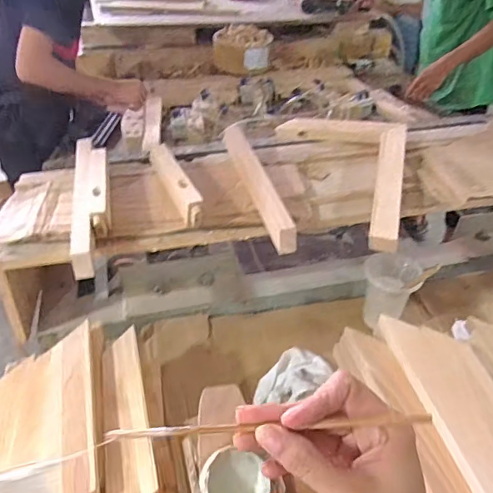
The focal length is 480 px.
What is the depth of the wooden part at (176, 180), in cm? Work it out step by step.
Edge pixels: (155, 146), (199, 224)
Real size ≈ 17.7 cm
Apparent size = √((199 - 155)² + (224 - 146)²) = 90 px
Depth = focal length · real size / apparent size = 480 · 17.7 / 90 = 94.4 cm
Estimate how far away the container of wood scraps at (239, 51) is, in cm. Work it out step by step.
Edge pixels: (212, 40), (273, 40)
Real size ≈ 22.6 cm
Apparent size = 273 - 212 = 61 px
Depth = focal length · real size / apparent size = 480 · 22.6 / 61 = 177.8 cm
